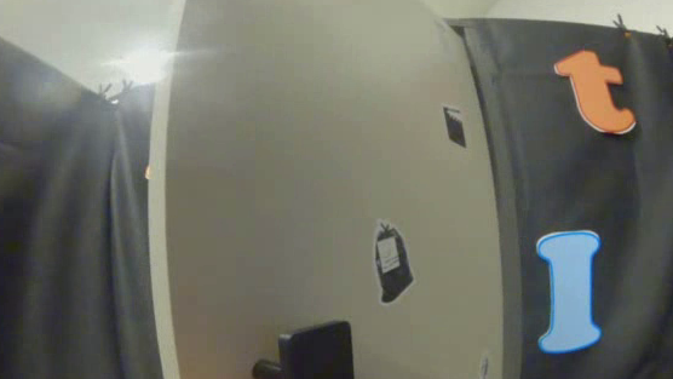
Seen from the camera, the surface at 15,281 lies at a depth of 69 centimetres.
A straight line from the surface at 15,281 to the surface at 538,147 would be 127 centimetres long.
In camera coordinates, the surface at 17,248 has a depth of 73 centimetres.
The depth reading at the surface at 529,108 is 86 centimetres.
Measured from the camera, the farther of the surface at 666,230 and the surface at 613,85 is the surface at 613,85.
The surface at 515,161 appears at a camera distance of 84 centimetres.
